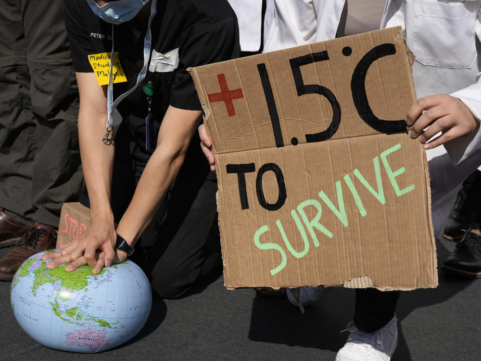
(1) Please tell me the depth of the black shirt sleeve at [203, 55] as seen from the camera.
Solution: around 204.2cm
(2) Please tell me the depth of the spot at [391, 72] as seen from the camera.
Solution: around 157.4cm
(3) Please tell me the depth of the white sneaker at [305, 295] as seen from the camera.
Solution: around 216.3cm
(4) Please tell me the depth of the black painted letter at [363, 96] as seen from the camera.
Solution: around 160.1cm
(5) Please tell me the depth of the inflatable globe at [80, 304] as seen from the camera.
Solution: around 182.7cm
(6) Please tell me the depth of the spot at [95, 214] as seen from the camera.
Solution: around 206.0cm
